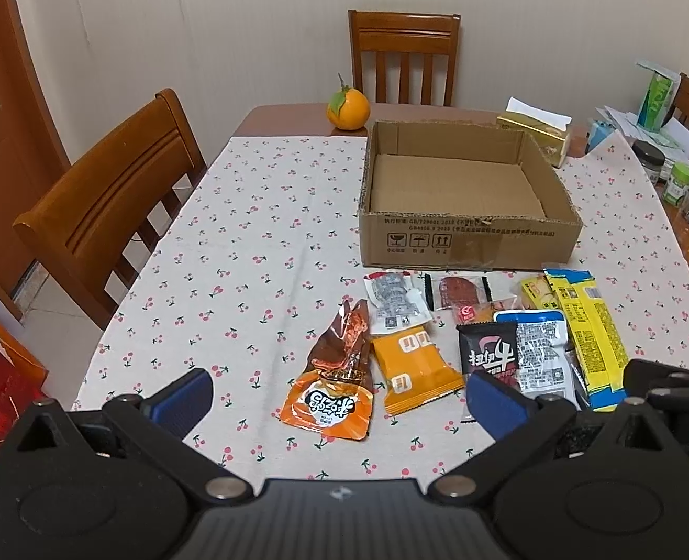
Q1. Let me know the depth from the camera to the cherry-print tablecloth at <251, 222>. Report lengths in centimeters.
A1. approximately 51.0 centimeters

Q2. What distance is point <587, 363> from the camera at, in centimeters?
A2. approximately 31.0 centimeters

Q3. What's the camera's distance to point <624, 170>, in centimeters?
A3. approximately 54.5 centimeters

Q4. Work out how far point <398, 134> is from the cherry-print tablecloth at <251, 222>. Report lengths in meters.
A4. approximately 0.261 meters

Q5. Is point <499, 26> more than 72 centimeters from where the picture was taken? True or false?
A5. true

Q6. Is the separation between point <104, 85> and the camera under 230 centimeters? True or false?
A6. true

